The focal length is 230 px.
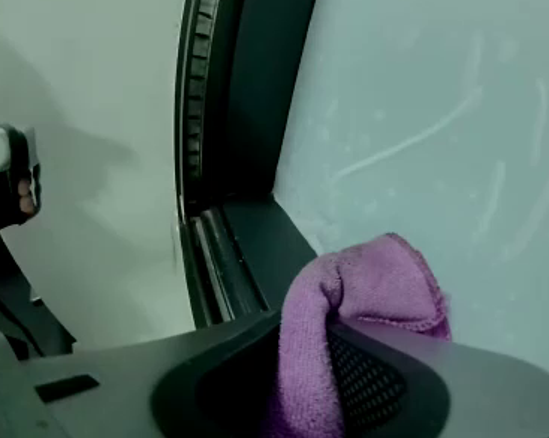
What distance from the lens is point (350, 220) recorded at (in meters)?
0.125

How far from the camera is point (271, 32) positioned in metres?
0.134

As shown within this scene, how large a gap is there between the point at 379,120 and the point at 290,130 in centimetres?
8.8

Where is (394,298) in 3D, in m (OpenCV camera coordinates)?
(0.057, 0.040, 0.098)

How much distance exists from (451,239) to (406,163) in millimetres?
38

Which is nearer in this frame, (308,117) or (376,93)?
(376,93)

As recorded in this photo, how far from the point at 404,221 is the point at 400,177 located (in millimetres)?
21

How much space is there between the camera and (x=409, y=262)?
0.098 m

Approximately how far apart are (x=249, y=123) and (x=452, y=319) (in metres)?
0.188

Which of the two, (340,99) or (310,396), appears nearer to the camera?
(310,396)

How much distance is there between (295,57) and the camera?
149 millimetres

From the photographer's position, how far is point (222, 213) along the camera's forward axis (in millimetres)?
193

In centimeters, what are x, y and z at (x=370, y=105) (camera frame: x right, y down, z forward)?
(4.7, -5.8, 9.9)

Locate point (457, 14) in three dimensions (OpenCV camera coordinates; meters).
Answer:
(0.067, -0.080, 0.049)

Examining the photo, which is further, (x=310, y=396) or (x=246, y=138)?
(x=246, y=138)

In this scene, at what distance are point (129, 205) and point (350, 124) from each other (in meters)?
0.301

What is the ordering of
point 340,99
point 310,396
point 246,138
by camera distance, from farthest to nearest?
1. point 246,138
2. point 340,99
3. point 310,396

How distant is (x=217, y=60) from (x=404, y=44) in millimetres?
125

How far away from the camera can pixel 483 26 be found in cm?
4.2

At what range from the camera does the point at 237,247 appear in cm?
16.3

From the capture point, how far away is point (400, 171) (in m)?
0.090

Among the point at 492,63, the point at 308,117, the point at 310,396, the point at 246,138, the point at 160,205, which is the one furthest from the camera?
the point at 160,205

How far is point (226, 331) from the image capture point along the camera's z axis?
87mm
